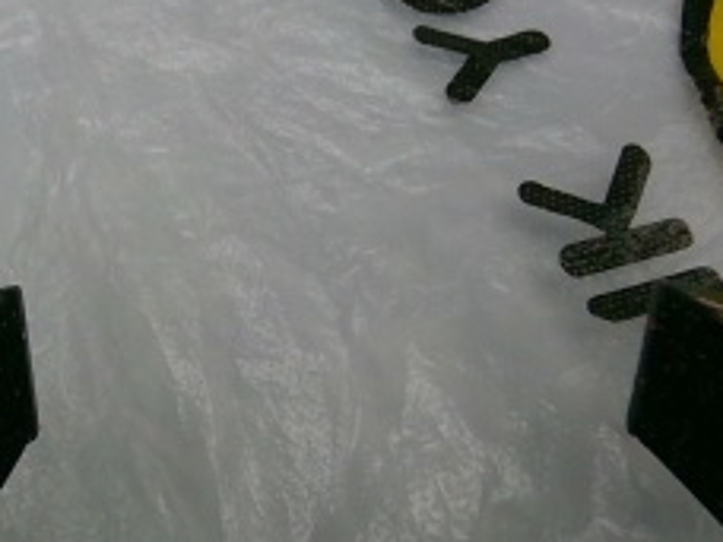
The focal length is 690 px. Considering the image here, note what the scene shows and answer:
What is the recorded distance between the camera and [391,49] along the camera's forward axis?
162mm

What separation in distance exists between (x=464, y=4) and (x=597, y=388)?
0.319 feet

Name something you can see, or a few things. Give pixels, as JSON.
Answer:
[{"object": "crinkled film", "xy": [277, 388]}]

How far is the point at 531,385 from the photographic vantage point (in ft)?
0.417

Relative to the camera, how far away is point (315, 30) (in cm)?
16.3

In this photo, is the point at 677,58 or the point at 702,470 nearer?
the point at 702,470

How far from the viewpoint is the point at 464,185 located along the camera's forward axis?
0.146m

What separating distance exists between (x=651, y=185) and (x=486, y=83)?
4.1cm

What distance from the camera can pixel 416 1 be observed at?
0.170 meters

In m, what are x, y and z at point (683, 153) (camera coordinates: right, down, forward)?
(0.068, -0.025, 0.158)

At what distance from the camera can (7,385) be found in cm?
8.3

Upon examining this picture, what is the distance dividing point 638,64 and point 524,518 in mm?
109

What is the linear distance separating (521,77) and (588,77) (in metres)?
0.016

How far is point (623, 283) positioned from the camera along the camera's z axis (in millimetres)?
140

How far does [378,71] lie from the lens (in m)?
0.159

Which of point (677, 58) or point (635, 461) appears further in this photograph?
point (677, 58)

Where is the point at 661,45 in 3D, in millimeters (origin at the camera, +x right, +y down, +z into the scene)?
(69, -53, 173)
